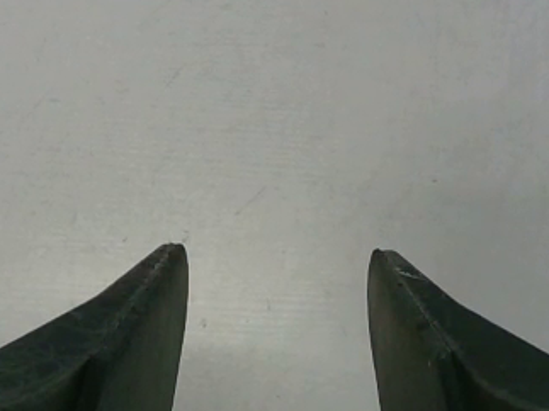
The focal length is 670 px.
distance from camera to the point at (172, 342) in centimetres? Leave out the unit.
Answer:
13.4
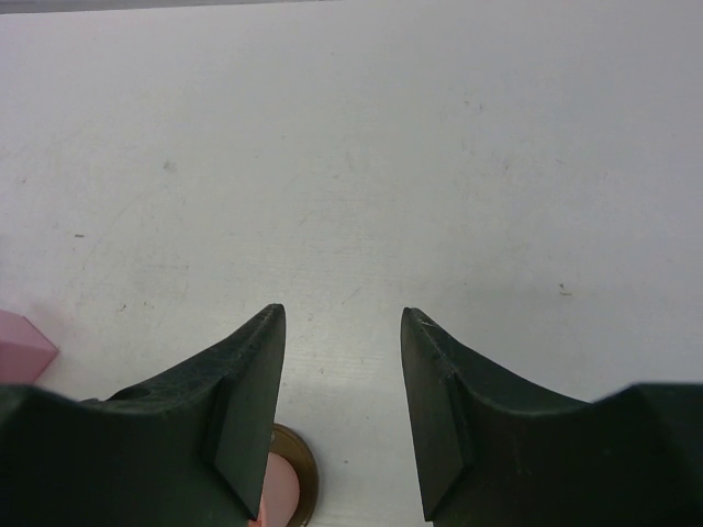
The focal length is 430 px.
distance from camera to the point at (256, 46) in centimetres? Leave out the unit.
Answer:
55.8
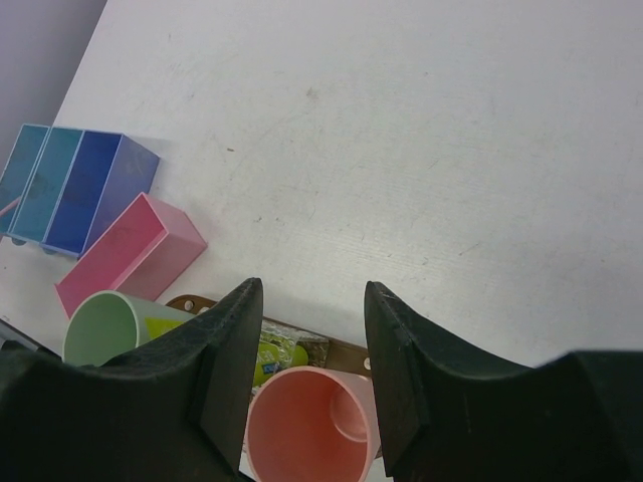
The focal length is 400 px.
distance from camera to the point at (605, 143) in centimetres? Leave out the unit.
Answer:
36.7
